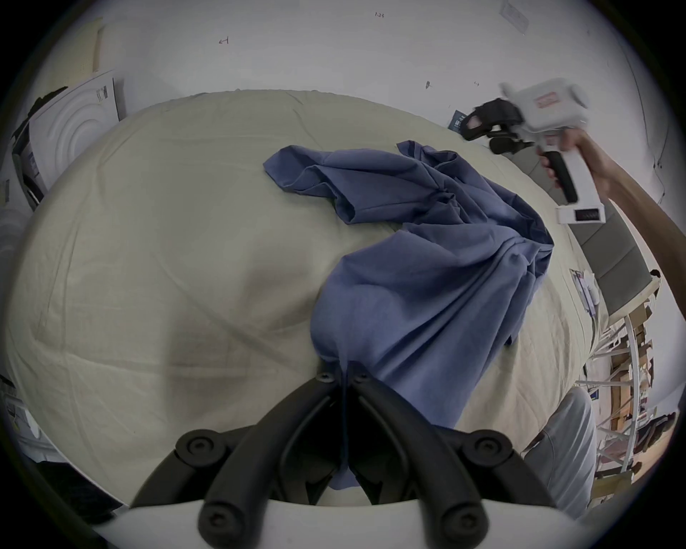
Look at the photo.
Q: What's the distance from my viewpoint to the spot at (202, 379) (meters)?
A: approximately 0.096 m
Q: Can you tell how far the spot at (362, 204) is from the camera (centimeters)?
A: approximately 18.0 cm
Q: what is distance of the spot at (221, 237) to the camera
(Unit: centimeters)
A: approximately 14.8 cm
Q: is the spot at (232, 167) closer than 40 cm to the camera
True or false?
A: true
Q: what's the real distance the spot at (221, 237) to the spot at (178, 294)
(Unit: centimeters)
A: approximately 5.9 cm
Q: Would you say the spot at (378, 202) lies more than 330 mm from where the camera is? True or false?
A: false
